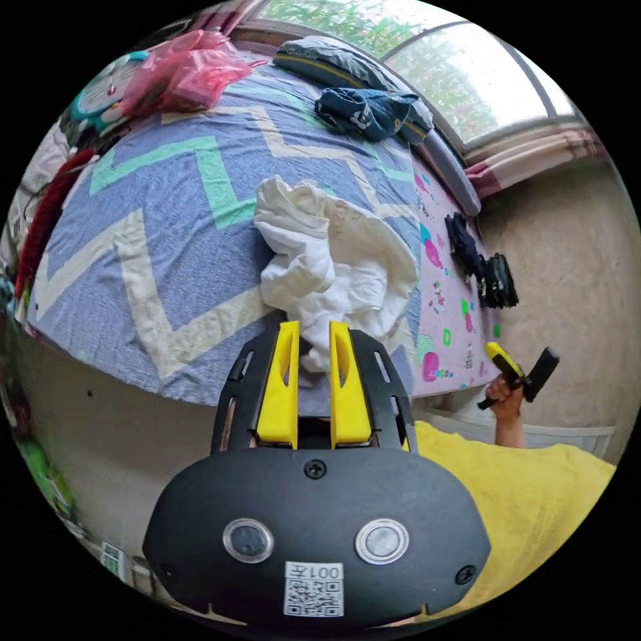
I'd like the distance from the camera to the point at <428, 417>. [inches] 53.4 inches
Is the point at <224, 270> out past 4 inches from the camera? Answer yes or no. yes
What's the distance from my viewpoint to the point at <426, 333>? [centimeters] 53.3 centimeters
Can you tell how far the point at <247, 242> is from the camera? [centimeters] 24.0 centimeters
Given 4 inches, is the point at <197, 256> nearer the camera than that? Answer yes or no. no
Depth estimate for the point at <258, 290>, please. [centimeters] 24.5 centimeters
